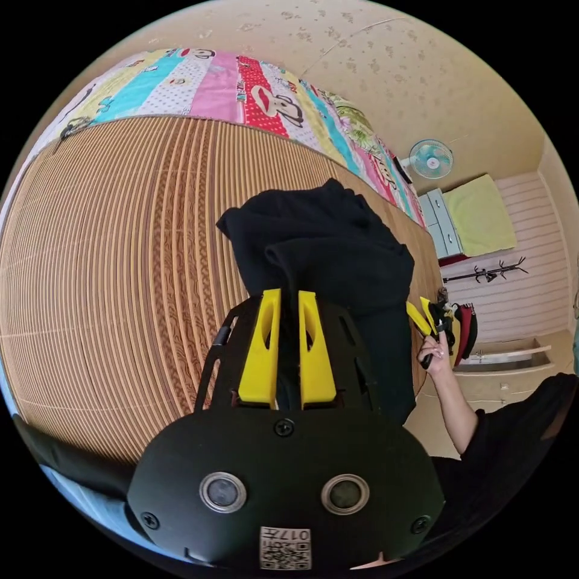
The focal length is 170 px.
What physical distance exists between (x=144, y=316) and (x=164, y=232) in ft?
0.301

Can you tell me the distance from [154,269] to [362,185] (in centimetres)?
57.1

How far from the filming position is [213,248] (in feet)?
0.586

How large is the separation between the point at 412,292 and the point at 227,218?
676 mm

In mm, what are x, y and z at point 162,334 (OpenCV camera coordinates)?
(-129, 38, 138)

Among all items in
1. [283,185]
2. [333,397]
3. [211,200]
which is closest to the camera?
[333,397]

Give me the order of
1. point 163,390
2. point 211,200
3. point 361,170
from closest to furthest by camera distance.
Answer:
point 163,390 < point 211,200 < point 361,170

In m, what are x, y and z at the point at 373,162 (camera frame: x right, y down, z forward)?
(0.394, -0.647, 0.613)

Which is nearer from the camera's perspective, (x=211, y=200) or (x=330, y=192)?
(x=211, y=200)

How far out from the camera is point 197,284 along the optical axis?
0.165 m

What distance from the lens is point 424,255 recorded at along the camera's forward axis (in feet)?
2.606

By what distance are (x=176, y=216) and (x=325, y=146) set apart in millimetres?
452

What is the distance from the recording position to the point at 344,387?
0.064 metres

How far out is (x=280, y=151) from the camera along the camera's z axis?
258 millimetres

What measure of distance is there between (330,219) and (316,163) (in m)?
0.175

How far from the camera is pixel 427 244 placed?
3.010ft

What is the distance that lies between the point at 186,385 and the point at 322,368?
15.5cm

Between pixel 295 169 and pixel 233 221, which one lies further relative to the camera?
pixel 295 169

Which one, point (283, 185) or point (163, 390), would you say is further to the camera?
point (283, 185)

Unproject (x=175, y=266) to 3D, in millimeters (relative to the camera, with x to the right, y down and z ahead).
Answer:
(-122, -31, 153)

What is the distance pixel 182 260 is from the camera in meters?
0.157

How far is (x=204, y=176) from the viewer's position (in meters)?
0.175

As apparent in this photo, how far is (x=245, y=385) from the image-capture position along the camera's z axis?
0.064 m
